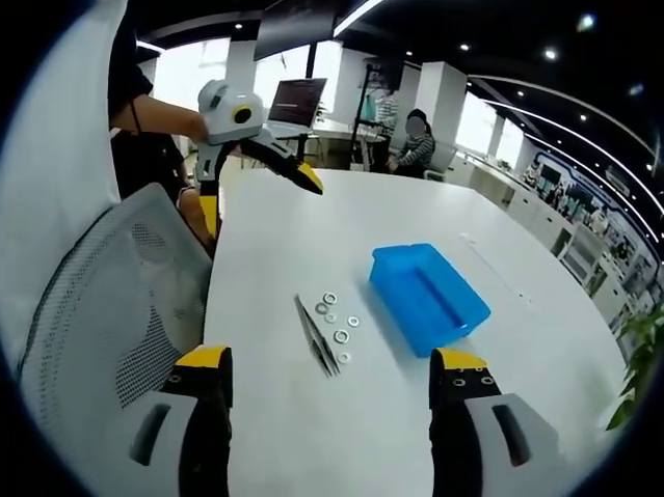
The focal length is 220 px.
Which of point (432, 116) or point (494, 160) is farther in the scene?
point (494, 160)

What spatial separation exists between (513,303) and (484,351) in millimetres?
178

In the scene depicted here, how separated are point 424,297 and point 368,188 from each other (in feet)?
1.471

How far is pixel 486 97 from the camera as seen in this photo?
3.344 meters

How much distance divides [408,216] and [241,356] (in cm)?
50.8

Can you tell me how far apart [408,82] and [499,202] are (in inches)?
119.74

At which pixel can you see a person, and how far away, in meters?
[416, 140], 2.008 meters

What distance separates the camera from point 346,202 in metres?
0.560

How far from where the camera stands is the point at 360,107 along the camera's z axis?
1643 millimetres

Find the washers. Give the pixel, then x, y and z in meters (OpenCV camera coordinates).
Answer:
(330, 319), at (-0.001, 0.090, 0.271)

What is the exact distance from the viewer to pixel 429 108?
3.297 meters

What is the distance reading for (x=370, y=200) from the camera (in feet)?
1.960

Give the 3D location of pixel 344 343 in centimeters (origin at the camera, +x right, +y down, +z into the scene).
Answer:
(1.5, 11.4, 24.4)

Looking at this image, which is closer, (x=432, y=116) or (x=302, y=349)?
(x=302, y=349)

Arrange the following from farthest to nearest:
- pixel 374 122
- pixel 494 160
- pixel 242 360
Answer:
pixel 494 160 > pixel 374 122 > pixel 242 360

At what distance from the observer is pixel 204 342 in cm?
21.0

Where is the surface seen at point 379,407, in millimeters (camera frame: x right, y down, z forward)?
(50, 166, 182)

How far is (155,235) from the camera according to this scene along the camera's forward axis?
0.221 metres

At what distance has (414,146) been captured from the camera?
6.658 feet

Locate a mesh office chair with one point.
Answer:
(113, 310)
